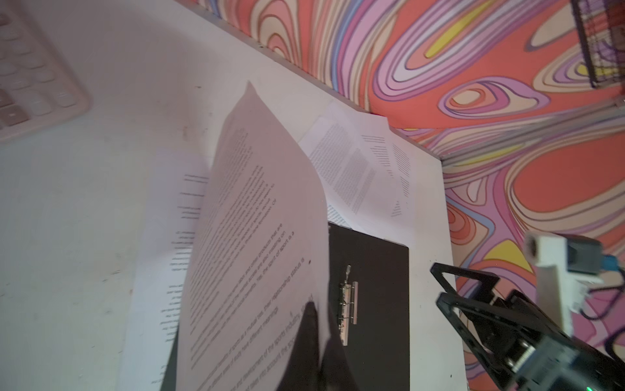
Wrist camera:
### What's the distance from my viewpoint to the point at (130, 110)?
29.5 centimeters

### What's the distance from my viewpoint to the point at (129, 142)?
28.6 centimeters

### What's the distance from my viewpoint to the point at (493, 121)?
65.4 centimeters

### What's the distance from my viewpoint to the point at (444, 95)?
57.7 centimeters

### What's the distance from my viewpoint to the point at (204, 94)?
35.6 centimeters

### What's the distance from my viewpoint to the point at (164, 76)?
32.8 centimeters

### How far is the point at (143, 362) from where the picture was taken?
25.2 centimeters

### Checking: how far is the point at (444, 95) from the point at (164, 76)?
62.6 centimeters

